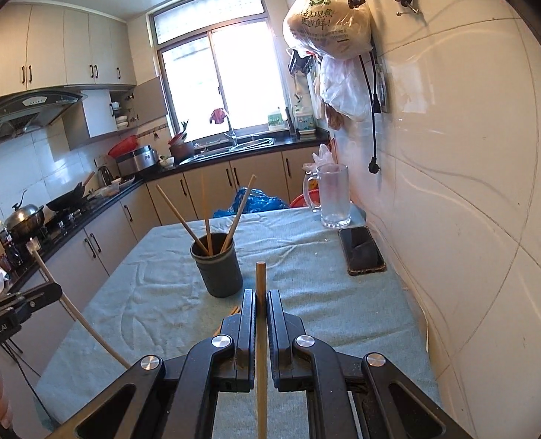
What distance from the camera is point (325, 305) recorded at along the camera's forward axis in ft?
1.17

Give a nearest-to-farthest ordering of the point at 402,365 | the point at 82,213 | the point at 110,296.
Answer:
the point at 402,365 → the point at 110,296 → the point at 82,213

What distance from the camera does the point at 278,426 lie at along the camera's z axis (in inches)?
7.27

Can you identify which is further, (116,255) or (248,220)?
(116,255)

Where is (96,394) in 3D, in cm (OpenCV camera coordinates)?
(-28.1, 28.0, 20.5)

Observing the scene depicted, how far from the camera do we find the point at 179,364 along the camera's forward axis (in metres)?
0.06

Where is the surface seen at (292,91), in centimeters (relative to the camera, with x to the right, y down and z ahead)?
(19.8, -110.7, 175.2)

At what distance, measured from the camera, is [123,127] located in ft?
5.70

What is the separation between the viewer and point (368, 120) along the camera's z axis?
690 mm

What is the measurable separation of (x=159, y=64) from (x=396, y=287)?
8.336 feet

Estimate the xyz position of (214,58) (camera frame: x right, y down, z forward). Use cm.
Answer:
(-49.4, -153.4, 172.0)

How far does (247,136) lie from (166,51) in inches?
51.63

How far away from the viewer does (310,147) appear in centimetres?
149.1

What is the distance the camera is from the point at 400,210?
58.9 cm

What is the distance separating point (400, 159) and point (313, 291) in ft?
1.41

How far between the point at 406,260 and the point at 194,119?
2.14 meters

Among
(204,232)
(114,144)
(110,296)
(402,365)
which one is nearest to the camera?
(402,365)

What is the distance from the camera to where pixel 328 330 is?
0.31m

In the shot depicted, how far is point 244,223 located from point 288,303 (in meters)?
0.35

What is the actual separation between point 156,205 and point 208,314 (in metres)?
1.60

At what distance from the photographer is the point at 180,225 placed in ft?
2.46

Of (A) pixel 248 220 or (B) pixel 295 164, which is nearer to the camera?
(A) pixel 248 220

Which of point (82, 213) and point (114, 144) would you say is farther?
point (114, 144)
